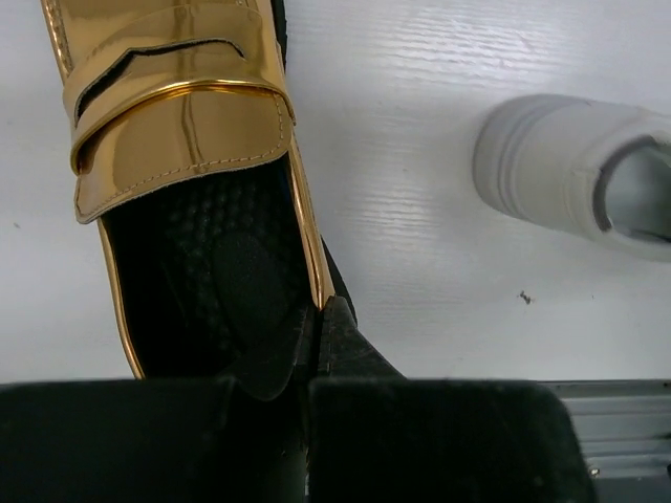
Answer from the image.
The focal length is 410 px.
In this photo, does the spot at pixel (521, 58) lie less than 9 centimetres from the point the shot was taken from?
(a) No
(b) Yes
a
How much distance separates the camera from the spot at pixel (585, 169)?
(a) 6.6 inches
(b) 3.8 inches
a
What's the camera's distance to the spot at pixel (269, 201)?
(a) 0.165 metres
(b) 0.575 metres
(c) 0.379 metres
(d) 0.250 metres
a
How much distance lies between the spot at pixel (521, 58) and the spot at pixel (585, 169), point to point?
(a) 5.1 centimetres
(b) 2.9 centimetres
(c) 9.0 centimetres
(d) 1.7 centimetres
c
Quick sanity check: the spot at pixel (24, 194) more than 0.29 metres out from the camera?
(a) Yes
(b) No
b
